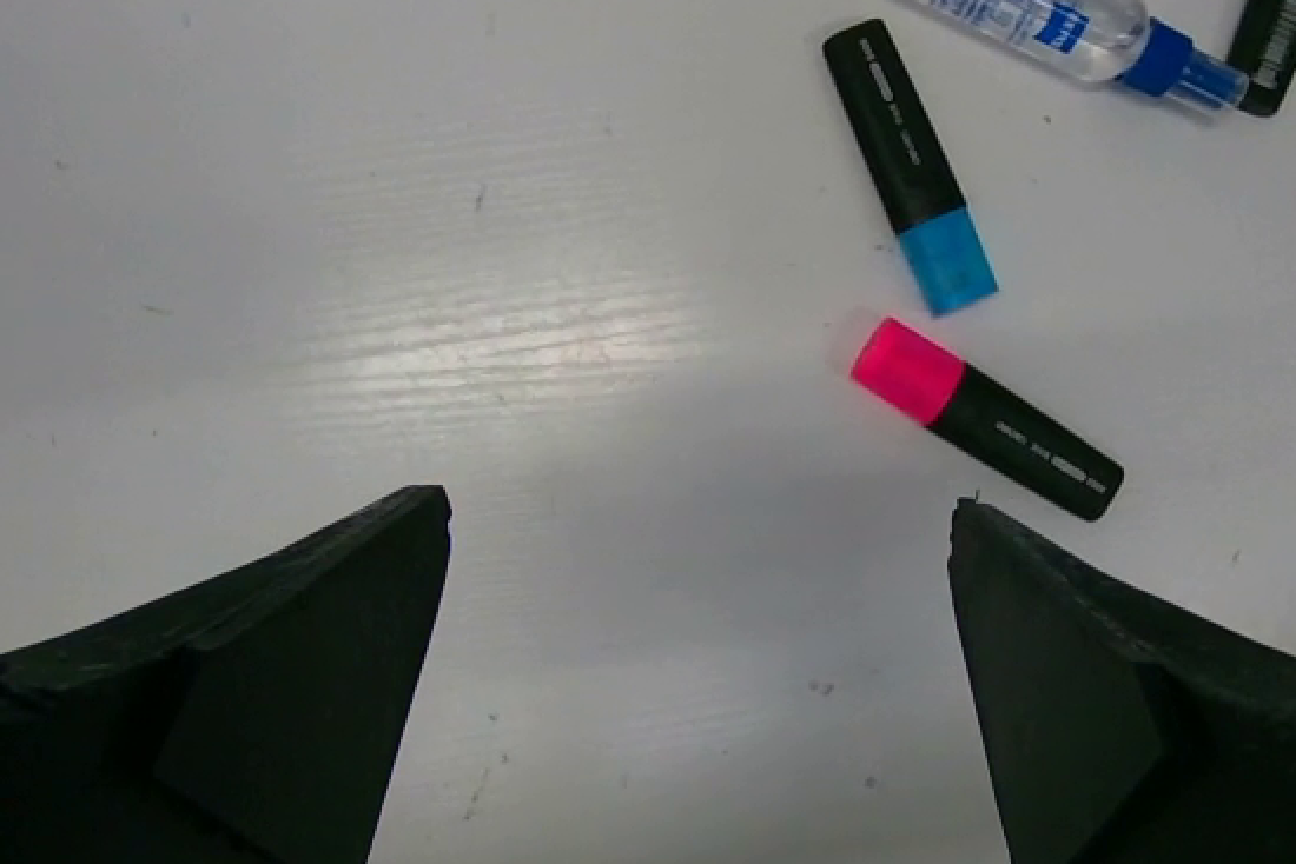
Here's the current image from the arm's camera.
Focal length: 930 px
> How wide do my fingers need to spread to hold the pink-capped highlighter @ x=906, y=368, in metres? Answer in JSON.
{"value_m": 0.026}
> How much length does the pink-capped highlighter @ x=906, y=368 have, in metres? Answer in JSON.
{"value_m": 0.105}
> The pink-capped highlighter @ x=906, y=368 is how far from the camera, in metres? Answer in JSON.
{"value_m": 0.318}
